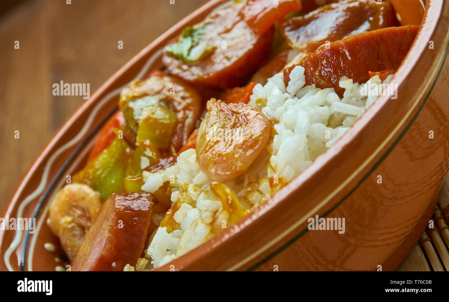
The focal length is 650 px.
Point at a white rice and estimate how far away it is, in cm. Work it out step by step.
Position in the image: (276, 163)
Edges: (129, 269), (391, 75)
Size in pixels = √((391 − 129)² + (269 − 75)²) = 326 px
Actual size ≈ 9.6 cm
Distance from the camera = focal length × actual size / size in pixels = 650 × 9.6 / 326 = 19.1 cm
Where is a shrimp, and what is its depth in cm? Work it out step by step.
Position in the image: (230, 139)
Edges: (208, 176), (251, 106)
Size in pixels = √((251 − 208)² + (176 − 106)²) = 82 px
Actual size ≈ 2.5 cm
Distance from the camera = focal length × actual size / size in pixels = 650 × 2.5 / 82 = 19.8 cm
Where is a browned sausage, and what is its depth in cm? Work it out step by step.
Position in the image: (356, 57)
Edges: (285, 80), (416, 36)
Size in pixels = √((416 − 285)² + (80 − 36)²) = 138 px
Actual size ≈ 4.1 cm
Distance from the camera = focal length × actual size / size in pixels = 650 × 4.1 / 138 = 19.3 cm
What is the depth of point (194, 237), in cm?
18.2
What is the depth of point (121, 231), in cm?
20.0
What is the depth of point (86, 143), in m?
0.278
